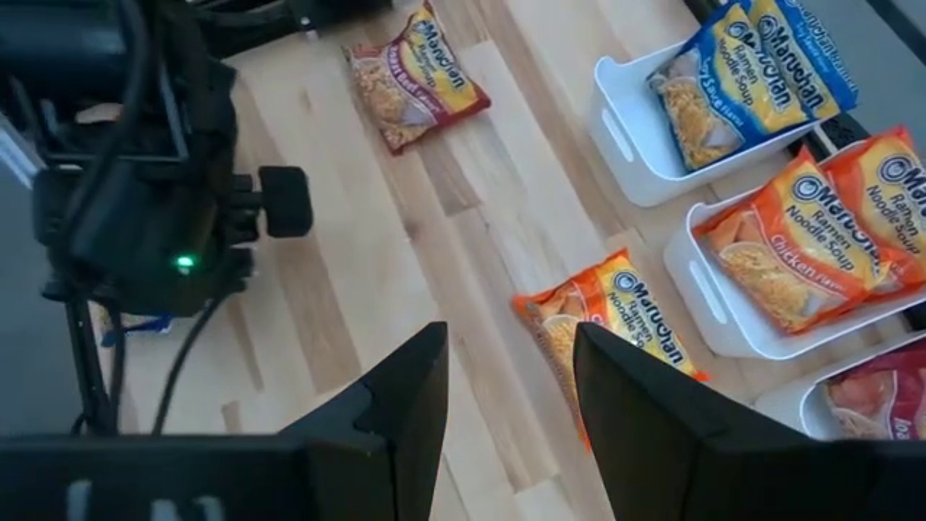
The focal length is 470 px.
Using screen coordinates where y increases downward, is the dy needed to move a cursor from the blue Maruchan noodle packet at (731, 103) to the orange-red packet at (805, 261) negative or positive? positive
If the gripper ignored the item closer to the image's top edge, which of the blue Maruchan noodle packet at (731, 103) or the orange-red packet at (805, 261) would it pick? the orange-red packet
Suppose a fan blew on the blue Maruchan noodle packet at (731, 103) from the side that faces the centre of the picture. Which way would it get pushed, right or left? right
Should the operator aim the camera further left or right to push the orange-red packet at (805, 261) out of the frame sooner? left
